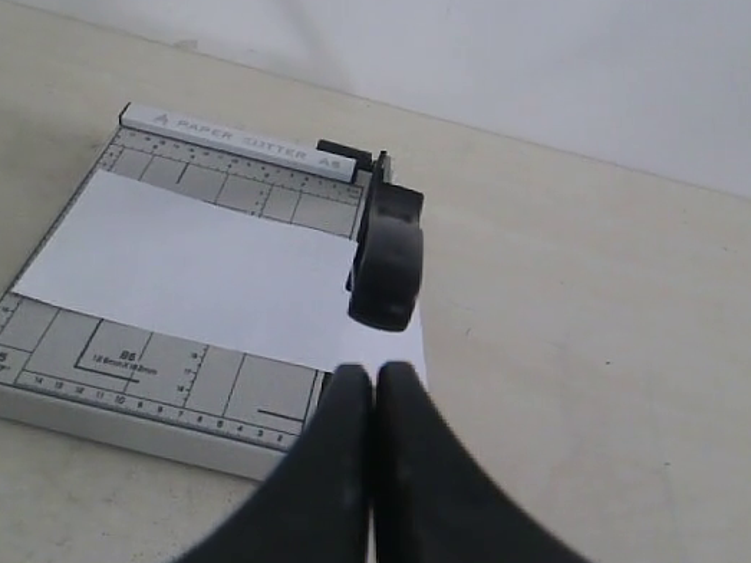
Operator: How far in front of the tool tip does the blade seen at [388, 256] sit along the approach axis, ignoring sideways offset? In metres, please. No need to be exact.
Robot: Depth-wise, along the approach, the blade seen at [388, 256] lies in front of the fingers by 0.09 m.
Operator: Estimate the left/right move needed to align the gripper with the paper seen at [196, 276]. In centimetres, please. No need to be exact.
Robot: The lateral move that lines the hand up with the paper seen at [196, 276] is 10 cm left.
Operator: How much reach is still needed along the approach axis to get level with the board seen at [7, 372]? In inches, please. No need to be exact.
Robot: The gripper's remaining advance to be level with the board seen at [7, 372] is 8 in.
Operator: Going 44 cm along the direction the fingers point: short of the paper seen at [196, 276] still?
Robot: No.
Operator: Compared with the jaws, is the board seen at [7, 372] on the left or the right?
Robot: Compared with the jaws, the board seen at [7, 372] is off to the left.
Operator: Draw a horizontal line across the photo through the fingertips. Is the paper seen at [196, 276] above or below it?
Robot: In the photo, the paper seen at [196, 276] is above the fingertips.
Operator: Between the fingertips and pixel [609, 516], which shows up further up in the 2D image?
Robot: The fingertips are further up in the 2D image.
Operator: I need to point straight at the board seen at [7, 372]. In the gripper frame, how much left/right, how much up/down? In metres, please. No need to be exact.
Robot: To center the board seen at [7, 372] on the tool axis, the gripper moves 0.18 m left and 0.12 m down.
